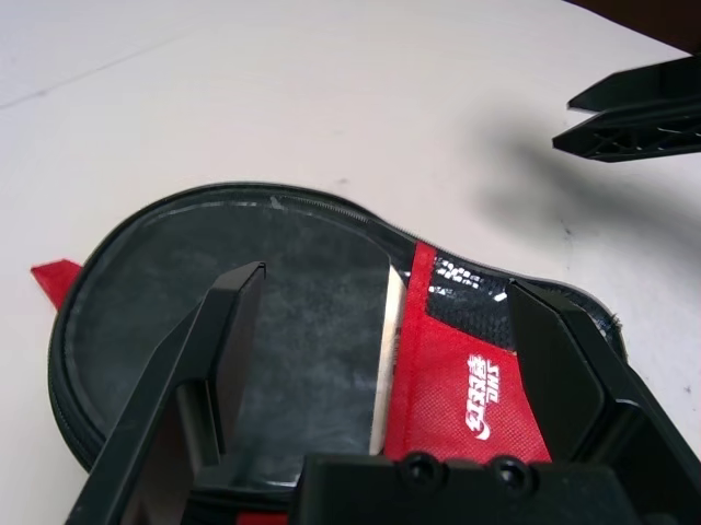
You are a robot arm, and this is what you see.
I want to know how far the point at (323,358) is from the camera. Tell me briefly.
The camera depth at the point at (323,358) is 0.202 m.
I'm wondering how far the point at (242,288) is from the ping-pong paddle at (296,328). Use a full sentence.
In the real scene, the ping-pong paddle at (296,328) and the point at (242,288) are separated by 0.106 m, point to point.
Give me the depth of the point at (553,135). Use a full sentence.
The camera is separated from the point at (553,135) by 0.386 m.
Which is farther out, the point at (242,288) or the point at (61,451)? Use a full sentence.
Between the point at (242,288) and the point at (61,451), the object deeper in the scene is the point at (61,451).
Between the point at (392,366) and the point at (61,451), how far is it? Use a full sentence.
Measured point to point, the point at (61,451) and the point at (392,366) are 0.150 m apart.
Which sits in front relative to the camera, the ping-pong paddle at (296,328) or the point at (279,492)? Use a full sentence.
Of the point at (279,492) and the ping-pong paddle at (296,328), the one nearer the lens is the point at (279,492).
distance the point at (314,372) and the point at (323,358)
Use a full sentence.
The vector from the point at (314,372) to the point at (323,358) has a length of 0.008 m.
